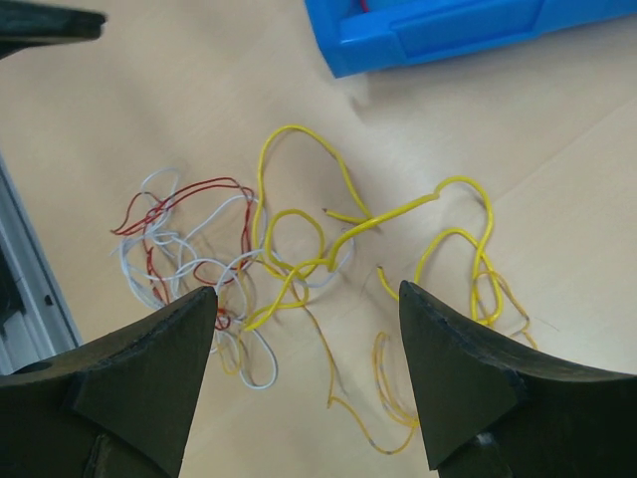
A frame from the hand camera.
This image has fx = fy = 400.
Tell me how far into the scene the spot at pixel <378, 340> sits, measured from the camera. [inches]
9.2 in
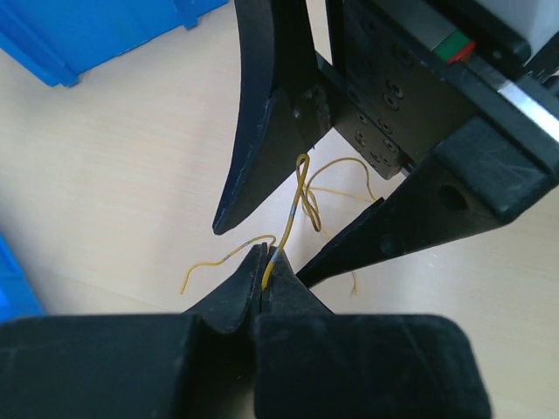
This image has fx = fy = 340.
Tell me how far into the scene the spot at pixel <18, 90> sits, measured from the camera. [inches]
13.4 in
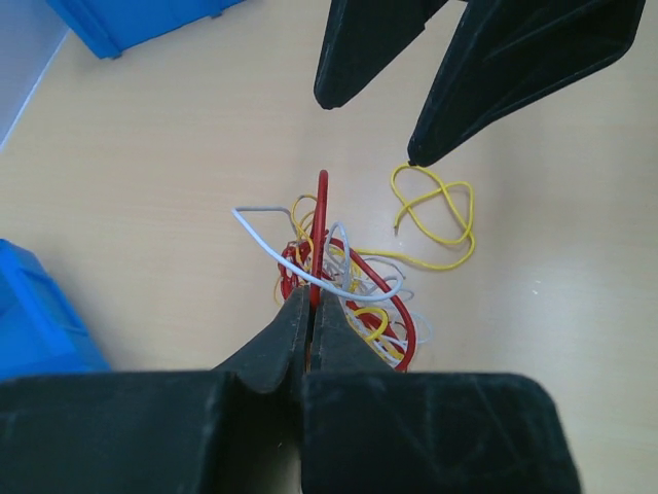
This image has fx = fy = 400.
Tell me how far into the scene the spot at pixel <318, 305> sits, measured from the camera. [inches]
4.9 in
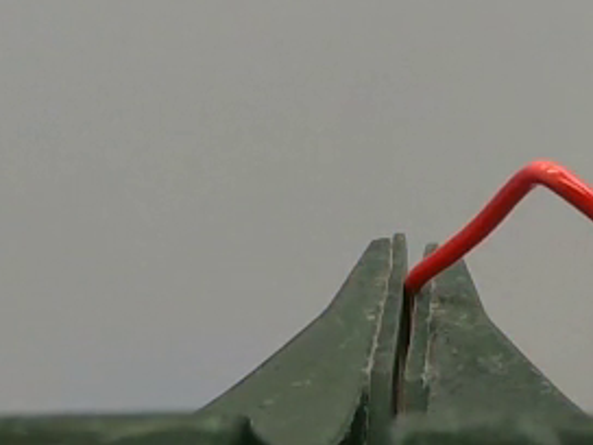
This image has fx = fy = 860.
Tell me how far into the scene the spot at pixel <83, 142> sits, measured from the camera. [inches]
23.7 in
